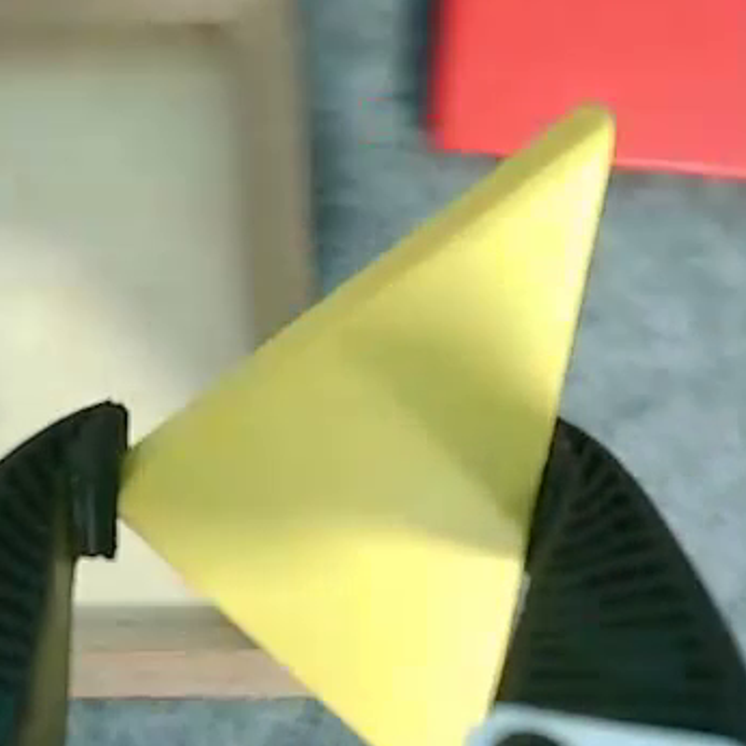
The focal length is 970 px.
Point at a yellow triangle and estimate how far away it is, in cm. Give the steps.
Location: (341, 494)
Edge pixels: (225, 379), (545, 449)
Span in pixels = √((545 − 225)² + (449 − 379)²) = 328 px
Physical span ≈ 3.5 cm
Depth = focal length × physical span ÷ span in pixels = 970 × 3.5 ÷ 328 = 10.4 cm
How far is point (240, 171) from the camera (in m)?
0.146
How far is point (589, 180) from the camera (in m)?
0.094
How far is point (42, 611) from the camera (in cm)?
8.7
